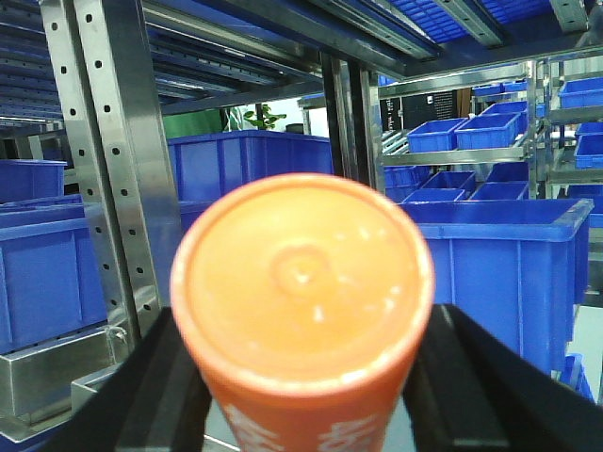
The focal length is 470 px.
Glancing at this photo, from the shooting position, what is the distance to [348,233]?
8.9cm

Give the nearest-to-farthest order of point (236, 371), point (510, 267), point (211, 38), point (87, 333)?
point (236, 371)
point (510, 267)
point (87, 333)
point (211, 38)

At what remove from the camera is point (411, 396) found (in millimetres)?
96

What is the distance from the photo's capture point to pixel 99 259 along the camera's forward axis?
0.602 metres

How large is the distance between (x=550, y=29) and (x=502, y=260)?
696 millimetres

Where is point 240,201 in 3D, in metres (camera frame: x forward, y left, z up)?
(0.093, 0.012, 0.002)

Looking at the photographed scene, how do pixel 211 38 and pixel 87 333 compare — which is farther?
pixel 211 38

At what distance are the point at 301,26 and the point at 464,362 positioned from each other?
0.740 m

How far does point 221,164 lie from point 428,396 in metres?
0.954

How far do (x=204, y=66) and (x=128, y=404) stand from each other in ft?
3.442

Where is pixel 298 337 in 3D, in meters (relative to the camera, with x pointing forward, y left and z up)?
(0.078, 0.000, -0.021)

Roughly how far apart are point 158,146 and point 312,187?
506mm

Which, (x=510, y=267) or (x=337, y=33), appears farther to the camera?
(x=337, y=33)

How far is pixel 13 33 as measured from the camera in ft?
2.331

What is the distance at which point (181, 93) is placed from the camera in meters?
1.334

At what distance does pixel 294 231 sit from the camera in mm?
90

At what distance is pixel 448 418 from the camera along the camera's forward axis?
0.077m

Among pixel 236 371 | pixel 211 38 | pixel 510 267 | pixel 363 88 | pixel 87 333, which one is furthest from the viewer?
pixel 363 88

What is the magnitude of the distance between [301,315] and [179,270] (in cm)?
2.4

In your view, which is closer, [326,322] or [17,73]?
[326,322]

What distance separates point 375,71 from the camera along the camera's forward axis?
1.037 meters

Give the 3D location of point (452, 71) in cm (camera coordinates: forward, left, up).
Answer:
(108.6, -35.1, 32.3)

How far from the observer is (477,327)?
0.095m
